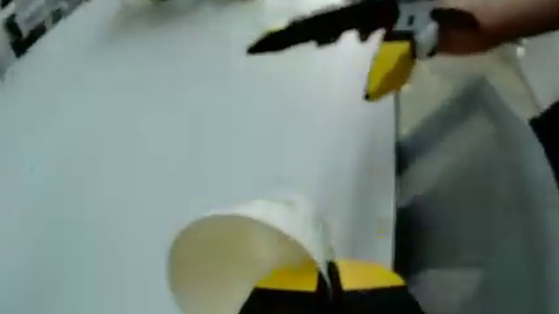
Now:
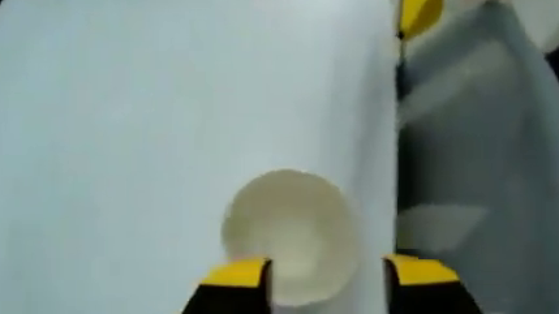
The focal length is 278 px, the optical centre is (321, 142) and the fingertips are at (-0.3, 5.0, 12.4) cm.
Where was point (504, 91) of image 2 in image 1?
[491, 158]
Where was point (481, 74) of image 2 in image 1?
[470, 144]
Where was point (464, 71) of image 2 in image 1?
[455, 142]
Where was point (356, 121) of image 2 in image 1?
[356, 187]
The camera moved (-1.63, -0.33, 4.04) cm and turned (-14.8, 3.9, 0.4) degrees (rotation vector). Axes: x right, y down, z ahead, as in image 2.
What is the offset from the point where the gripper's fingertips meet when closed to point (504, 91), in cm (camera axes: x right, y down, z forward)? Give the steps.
Match in image 1: (491, 158)
Lens distortion: too large to triangulate
Depth by eye ≈ 23.4 cm
Right of the camera ≈ 18.6 cm
Down from the camera ≈ -5.1 cm
Offset = (right, down, depth) − fingertips = (18.6, -5.1, 23.4) − (-0.3, 5.0, 12.4) = (18.9, -10.1, 11.0) cm
Would the fingertips close on that exact spot? no
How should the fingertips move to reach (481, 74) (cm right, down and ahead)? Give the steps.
Match in image 1: (470, 144)
Lens distortion: too large to triangulate
Depth by eye ≈ 26.0 cm
Right of the camera ≈ 17.4 cm
Down from the camera ≈ -7.3 cm
Offset = (right, down, depth) − fingertips = (17.4, -7.3, 26.0) − (-0.3, 5.0, 12.4) = (17.7, -12.3, 13.6) cm
Would the fingertips close on that exact spot? no
